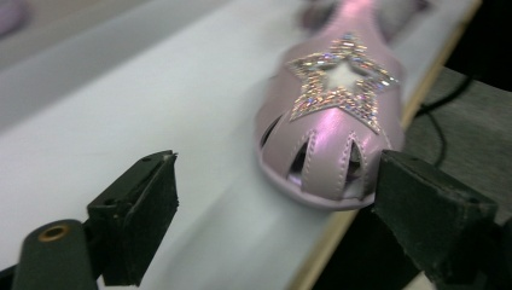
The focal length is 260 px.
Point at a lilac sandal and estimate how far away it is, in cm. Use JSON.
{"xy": [327, 117], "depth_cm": 10.5}
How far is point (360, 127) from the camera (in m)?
0.097
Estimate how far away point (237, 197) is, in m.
0.130
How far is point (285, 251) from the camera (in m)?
0.117
